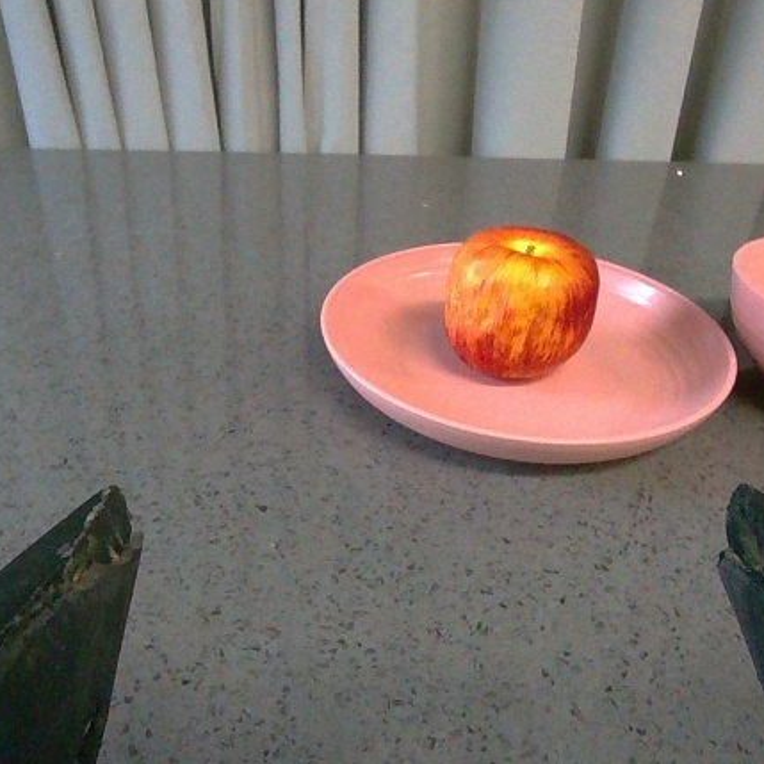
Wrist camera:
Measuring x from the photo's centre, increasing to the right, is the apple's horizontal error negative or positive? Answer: Positive.
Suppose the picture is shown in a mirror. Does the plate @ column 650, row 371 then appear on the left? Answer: Yes.
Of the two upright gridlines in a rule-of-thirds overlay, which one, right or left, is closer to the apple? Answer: Right.
